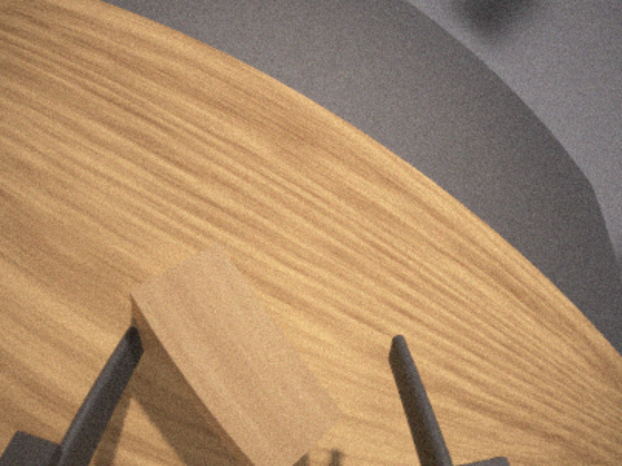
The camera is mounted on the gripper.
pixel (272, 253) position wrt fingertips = Right: 0.0 inches, up: 0.4 inches, forward: 2.1 inches.
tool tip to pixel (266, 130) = 4.9 inches.
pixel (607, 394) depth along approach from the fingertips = 3.4 inches.
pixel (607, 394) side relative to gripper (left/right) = Right.
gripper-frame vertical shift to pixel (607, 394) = Down: 7.7 inches.
